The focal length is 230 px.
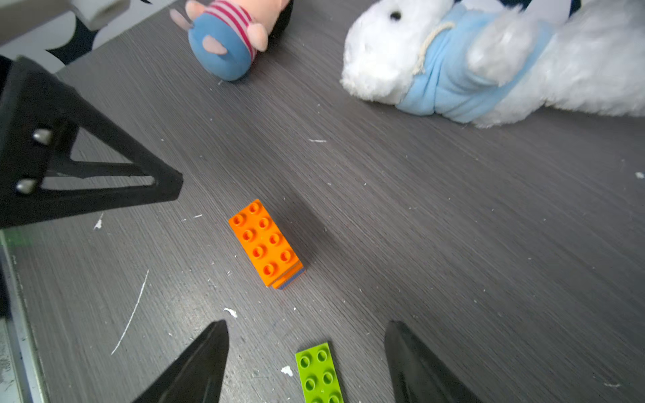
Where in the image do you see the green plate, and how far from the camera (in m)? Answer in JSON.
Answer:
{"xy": [319, 373], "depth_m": 0.195}

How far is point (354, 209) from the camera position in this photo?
25.4cm

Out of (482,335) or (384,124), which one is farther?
(384,124)

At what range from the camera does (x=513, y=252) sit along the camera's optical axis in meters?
0.22

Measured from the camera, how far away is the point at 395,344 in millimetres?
90

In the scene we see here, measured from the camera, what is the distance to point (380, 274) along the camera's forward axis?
226 millimetres

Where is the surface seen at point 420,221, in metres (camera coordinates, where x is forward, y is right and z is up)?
(0.241, 0.114, -0.019)

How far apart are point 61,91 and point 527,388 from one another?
34.9cm

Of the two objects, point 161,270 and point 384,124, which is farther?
point 384,124

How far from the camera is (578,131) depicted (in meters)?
0.26

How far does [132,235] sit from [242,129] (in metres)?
0.18

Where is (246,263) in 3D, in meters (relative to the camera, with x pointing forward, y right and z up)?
(0.245, -0.073, -0.061)

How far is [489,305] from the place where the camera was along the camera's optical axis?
0.21 meters

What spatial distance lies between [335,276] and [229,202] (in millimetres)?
149

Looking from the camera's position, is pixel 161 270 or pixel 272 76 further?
pixel 272 76

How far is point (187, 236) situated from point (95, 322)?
0.12 m

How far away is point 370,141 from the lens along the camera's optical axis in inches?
11.20

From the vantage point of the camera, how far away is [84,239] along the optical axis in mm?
278
